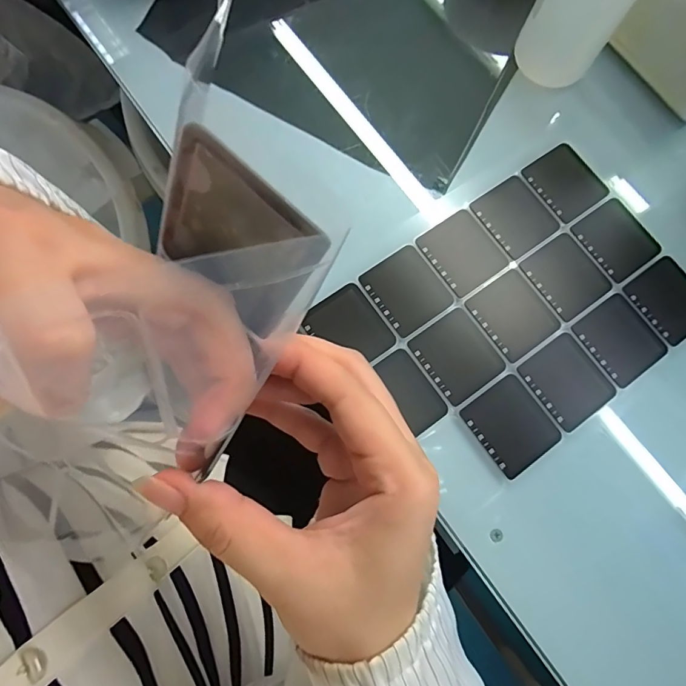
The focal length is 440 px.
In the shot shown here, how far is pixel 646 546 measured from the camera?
22.10 inches

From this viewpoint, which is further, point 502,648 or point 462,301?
point 502,648

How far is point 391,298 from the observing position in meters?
0.316

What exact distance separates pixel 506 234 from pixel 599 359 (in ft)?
0.372

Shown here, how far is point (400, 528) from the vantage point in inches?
5.86

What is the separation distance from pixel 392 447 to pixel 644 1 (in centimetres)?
38.3

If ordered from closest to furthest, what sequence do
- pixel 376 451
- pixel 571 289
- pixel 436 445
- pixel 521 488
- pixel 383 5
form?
pixel 376 451
pixel 436 445
pixel 571 289
pixel 383 5
pixel 521 488

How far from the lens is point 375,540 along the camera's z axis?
0.149 m

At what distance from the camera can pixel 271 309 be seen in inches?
5.66

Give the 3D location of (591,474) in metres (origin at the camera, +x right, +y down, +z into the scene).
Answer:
(0.374, 0.198, 0.657)

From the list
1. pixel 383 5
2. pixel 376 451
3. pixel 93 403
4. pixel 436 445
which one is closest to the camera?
pixel 376 451

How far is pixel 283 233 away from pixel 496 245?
0.824 feet

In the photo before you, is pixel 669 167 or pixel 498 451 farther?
pixel 669 167

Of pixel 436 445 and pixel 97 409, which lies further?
pixel 436 445

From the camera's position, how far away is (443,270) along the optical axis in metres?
0.323

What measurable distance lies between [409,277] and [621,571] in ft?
1.717

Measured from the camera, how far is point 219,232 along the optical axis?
0.133 metres

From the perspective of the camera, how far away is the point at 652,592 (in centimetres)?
52.5

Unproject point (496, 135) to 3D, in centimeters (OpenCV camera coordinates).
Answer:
(12.4, -16.8, 35.4)

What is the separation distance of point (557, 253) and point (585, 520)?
0.484 meters

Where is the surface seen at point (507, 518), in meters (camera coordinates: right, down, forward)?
(0.269, 0.287, 0.713)

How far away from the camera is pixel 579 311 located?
0.321 metres

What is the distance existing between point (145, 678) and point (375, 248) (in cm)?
29.2
